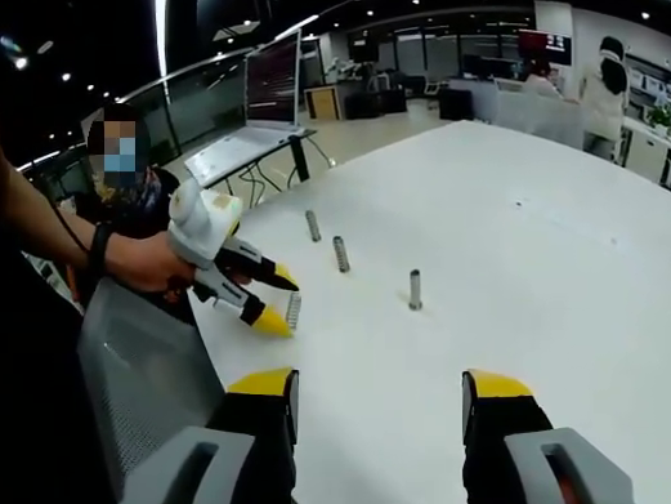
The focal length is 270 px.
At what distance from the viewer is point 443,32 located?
3737mm

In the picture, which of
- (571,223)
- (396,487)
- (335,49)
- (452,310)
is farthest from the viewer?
(335,49)

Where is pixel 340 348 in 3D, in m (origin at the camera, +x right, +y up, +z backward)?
(0.004, -0.112, -0.303)

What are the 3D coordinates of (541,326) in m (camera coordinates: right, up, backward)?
(0.243, -0.091, -0.248)

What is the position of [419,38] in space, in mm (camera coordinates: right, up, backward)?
(1486, 4316, -4026)

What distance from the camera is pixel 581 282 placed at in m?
0.271

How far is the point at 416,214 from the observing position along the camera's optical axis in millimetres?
483

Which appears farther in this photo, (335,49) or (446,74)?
(335,49)

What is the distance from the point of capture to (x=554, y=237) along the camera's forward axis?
13.93 inches

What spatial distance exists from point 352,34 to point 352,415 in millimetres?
6464

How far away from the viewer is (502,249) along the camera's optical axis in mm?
363

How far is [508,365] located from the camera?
0.750 ft

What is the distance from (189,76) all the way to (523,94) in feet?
20.303

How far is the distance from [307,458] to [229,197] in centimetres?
27.4

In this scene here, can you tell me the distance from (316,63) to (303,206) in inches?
229.94

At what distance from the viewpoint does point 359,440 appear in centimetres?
21.3

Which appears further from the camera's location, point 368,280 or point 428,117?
point 428,117

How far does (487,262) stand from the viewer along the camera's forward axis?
1.153ft

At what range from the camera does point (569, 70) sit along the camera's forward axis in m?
1.623

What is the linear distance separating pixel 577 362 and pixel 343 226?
0.433m

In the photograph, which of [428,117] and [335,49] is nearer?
[428,117]

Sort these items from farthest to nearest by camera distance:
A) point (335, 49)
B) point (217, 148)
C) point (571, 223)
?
point (335, 49) > point (217, 148) > point (571, 223)

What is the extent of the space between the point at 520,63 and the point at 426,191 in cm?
567.5
